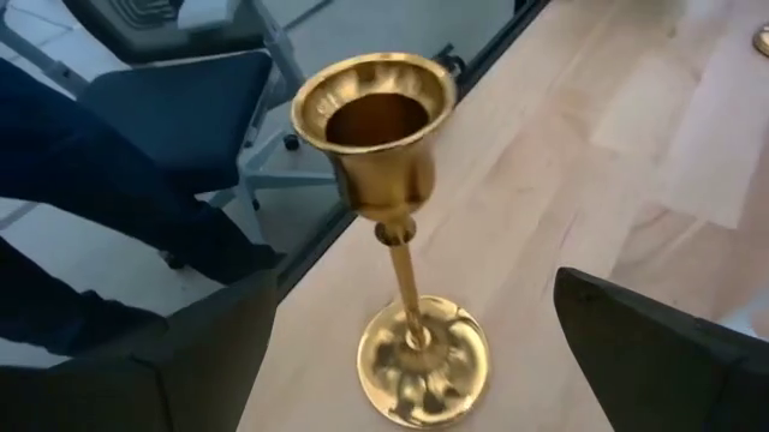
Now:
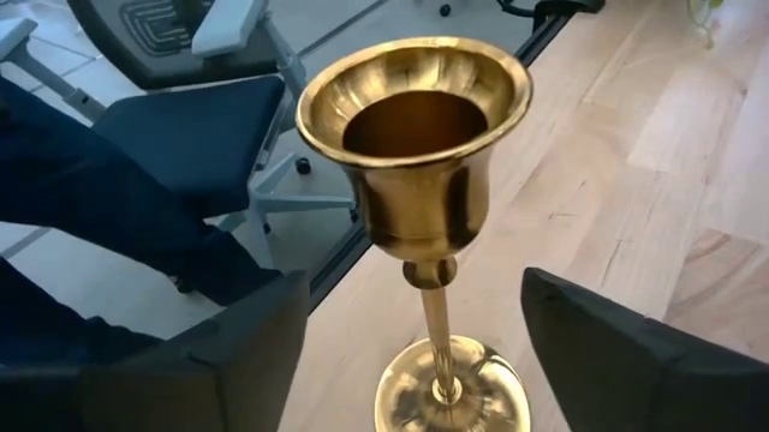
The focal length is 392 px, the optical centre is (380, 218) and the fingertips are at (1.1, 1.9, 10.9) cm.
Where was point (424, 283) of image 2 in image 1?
[391, 240]
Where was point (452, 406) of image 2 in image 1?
[422, 351]
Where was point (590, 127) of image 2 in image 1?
[558, 109]
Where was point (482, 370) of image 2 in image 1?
[453, 326]
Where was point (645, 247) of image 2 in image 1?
[598, 219]
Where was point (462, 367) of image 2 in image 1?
[434, 323]
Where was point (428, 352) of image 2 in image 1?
[402, 308]
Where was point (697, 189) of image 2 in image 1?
[648, 167]
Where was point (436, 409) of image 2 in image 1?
[410, 355]
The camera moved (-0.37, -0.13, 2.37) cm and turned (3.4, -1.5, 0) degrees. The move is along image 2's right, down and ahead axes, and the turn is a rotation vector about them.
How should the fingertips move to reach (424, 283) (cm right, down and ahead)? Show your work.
Same point in image 1: (391, 240)
Lens distortion: small
Without the rotation = (391, 240) rotated by (-3.4, 1.5, 0) degrees = (401, 263)
Parallax in x = 401 - 424 = -23 px
Pixels from centre = 401 - 380 = 21 px
Depth = (focal length * move right - pixels from centre * move ahead) / parallax = (392 * (-0.37) - 21 * 2.37) / (-23) = (-145.04 - 49.77) / (-23) = -194.81 / (-23) = 8.5 cm
Right of the camera = (x - centre x) * depth / focal length = (424 - 380) * 8.5 / 392 = 1.0 cm
Down from the camera = (y - centre y) * depth / focal length = (283 - 218) * 8.5 / 392 = 1.4 cm
Offset = (right, down, depth) - fingertips = (1.0, 1.4, 8.5) - (1.1, 1.9, 10.9) = (-0.1, -0.5, -2.4) cm
If I closed now, would that point be between the fingertips? maybe
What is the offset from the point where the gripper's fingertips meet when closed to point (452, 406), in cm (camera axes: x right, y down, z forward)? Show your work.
Same point in image 1: (422, 351)
Lens distortion: small
Without the rotation = (422, 351) rotated by (-3.4, 1.5, 0) degrees = (433, 378)
Parallax in y = 378 - 406 = -28 px
Pixels from centre = 378 - 218 = 160 px
Depth = (focal length * move down - pixels from centre * move ahead) / parallax = (392 * (-0.13) - 160 * 2.37) / (-28) = (-50.96 - 379.2) / (-28) = -430.16 / (-28) = 15.4 cm
Right of the camera = (x - centre x) * depth / focal length = (452 - 380) * 15.4 / 392 = 2.8 cm
Down from the camera = (y - centre y) * depth / focal length = (406 - 218) * 15.4 / 392 = 7.4 cm
Offset = (right, down, depth) - fingertips = (2.8, 7.4, 15.4) - (1.1, 1.9, 10.9) = (1.7, 5.5, 4.5) cm
If I closed now, would that point be between the fingertips? no
